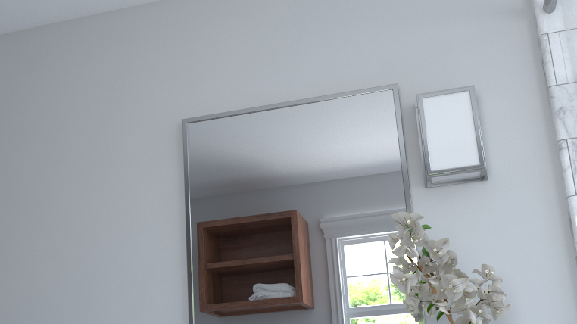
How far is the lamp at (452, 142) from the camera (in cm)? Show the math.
Endpoints: (443, 90), (457, 183)
Real size ≈ 26.9 cm
Size in the image = √((457 − 443)² + (183 − 90)²) = 94 px
Focal length ≈ 670 px
Distance from the camera = focal length × real size / size in the image = 670 × 26.9 / 94 = 191.7 cm
